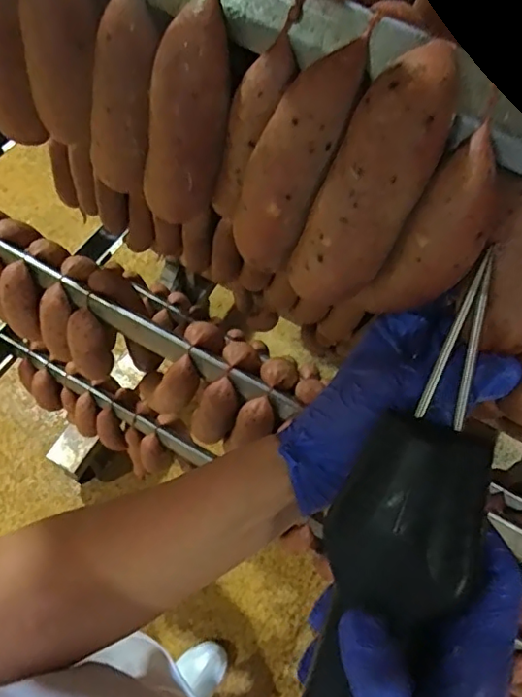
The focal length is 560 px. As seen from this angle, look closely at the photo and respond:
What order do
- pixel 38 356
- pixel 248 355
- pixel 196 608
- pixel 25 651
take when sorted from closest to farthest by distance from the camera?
pixel 25 651 < pixel 248 355 < pixel 38 356 < pixel 196 608

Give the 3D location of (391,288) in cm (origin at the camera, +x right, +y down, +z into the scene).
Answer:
(6.1, -2.8, 26.0)

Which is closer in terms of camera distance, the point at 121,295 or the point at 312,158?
the point at 312,158

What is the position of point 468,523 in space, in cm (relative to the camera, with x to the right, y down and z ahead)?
(8.7, 7.3, 23.2)

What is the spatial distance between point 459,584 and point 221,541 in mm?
123

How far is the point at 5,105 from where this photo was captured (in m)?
0.304

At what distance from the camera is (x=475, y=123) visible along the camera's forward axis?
0.208m

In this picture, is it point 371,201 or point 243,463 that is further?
point 243,463

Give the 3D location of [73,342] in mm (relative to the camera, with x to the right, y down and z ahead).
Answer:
(-181, -6, 535)

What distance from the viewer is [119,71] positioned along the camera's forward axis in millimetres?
252

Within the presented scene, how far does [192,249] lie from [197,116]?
0.409m

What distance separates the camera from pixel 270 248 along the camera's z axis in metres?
0.269

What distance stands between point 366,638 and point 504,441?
1272mm

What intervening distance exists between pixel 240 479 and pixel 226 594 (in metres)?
1.083

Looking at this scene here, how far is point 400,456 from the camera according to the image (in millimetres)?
248

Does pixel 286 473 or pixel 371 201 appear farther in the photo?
pixel 286 473

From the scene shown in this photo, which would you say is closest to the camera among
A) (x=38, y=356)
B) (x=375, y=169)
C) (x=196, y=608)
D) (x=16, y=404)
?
(x=375, y=169)

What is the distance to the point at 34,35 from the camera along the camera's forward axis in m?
0.262

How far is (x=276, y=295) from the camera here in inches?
25.67

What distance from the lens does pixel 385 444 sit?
25.0cm

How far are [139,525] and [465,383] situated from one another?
0.600 ft

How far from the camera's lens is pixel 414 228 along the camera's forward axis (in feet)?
0.742

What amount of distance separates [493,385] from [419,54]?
5.55 inches
